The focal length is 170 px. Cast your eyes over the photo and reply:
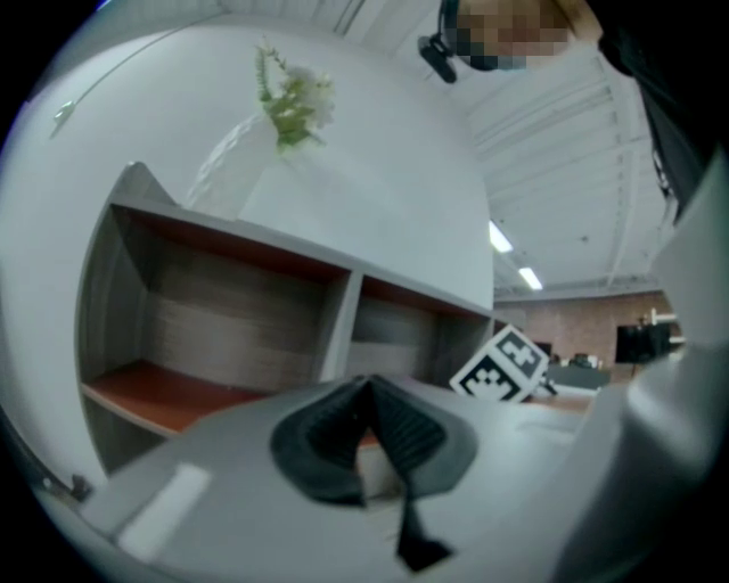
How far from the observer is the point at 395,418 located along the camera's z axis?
7.9 centimetres

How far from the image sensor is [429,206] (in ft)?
1.51

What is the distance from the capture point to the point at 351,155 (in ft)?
1.16

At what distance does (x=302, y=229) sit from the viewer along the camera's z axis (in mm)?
291

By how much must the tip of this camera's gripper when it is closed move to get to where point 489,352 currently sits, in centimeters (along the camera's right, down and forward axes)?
(11.6, 0.8, 3.5)

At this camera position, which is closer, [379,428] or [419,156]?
[379,428]

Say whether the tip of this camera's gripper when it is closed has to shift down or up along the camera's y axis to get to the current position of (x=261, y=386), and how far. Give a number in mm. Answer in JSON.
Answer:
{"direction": "down", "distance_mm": 102}

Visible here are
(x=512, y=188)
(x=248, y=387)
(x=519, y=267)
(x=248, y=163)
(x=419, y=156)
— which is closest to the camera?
(x=248, y=163)

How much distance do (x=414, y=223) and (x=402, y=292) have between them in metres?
0.26

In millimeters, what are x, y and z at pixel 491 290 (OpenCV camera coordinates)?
(506, -1, 602)

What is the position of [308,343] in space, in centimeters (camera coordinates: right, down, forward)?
(-9.7, 8.8, 27.5)

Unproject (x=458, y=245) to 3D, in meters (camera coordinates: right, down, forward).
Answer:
(0.302, -0.150, 0.510)

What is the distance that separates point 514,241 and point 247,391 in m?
3.61

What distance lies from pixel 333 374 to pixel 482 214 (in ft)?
2.77

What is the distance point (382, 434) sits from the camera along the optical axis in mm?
89

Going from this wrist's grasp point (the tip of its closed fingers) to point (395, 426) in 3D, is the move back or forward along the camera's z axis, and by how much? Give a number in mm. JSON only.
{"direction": "back", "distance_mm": 32}

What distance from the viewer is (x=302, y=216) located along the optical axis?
29.2 centimetres

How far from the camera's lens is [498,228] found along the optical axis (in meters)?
1.66

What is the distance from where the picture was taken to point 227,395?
0.608ft

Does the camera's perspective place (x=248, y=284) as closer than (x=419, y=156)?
Yes

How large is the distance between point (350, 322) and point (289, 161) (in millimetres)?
349

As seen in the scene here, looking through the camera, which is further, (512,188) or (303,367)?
(512,188)

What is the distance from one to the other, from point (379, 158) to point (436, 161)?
289 mm

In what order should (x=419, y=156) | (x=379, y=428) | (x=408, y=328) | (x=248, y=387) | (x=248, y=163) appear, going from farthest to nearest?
(x=419, y=156) > (x=408, y=328) > (x=248, y=387) > (x=248, y=163) > (x=379, y=428)

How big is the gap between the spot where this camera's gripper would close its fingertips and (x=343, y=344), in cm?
6.8

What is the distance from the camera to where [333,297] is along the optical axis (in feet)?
0.76

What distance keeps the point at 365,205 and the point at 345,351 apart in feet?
1.03
